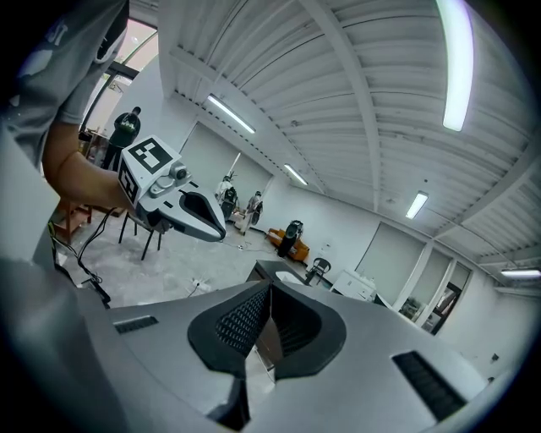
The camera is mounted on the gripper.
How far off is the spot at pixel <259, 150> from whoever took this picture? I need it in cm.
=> Looks like 413.2 cm.
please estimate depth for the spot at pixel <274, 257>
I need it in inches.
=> It's roughly 141.0 in from the lens.
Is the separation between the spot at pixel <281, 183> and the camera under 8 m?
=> Yes
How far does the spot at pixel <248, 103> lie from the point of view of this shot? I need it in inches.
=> Depth: 76.7 in.
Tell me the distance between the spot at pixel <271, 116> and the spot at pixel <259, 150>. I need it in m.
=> I get 2.101 m.
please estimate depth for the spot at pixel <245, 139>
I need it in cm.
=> Close to 381.5 cm.
